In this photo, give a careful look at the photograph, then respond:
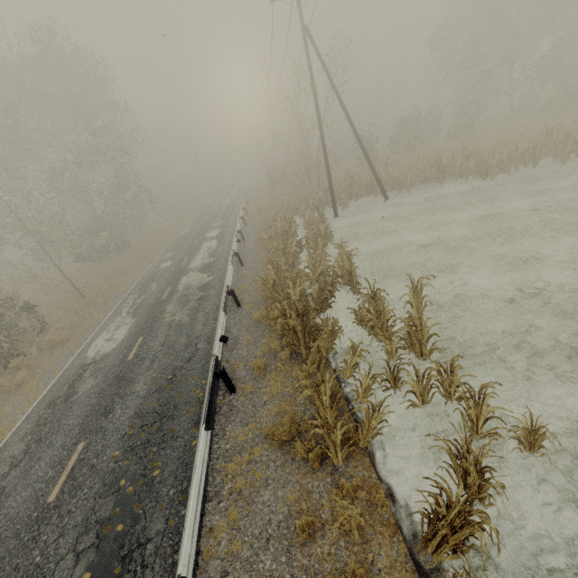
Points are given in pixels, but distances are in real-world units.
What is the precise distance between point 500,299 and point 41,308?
1147 inches

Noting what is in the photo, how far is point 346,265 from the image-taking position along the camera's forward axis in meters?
11.5

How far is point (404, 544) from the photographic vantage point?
4586 millimetres

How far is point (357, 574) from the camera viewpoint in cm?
423

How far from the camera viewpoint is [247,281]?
15062 mm

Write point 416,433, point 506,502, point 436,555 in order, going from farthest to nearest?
1. point 416,433
2. point 506,502
3. point 436,555

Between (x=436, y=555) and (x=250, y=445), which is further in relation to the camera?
(x=250, y=445)

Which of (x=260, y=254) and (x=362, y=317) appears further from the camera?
(x=260, y=254)

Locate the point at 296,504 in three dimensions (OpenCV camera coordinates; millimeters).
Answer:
(143, 4003, 5371)

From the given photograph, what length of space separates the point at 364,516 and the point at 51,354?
16648mm

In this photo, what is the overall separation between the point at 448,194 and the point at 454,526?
18.3m

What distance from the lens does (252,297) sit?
13281 millimetres

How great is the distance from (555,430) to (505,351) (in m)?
2.21

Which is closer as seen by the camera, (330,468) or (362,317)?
(330,468)

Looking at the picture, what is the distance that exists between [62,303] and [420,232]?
25123 millimetres

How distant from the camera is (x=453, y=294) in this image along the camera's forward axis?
10.0 metres

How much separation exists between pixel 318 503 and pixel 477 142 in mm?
29961

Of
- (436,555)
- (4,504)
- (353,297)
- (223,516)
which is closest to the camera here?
(436,555)

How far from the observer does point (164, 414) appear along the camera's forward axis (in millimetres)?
8156

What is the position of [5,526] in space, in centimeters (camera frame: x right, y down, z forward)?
(-640, 538, 654)

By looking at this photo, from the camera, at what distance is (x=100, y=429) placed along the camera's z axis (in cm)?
834
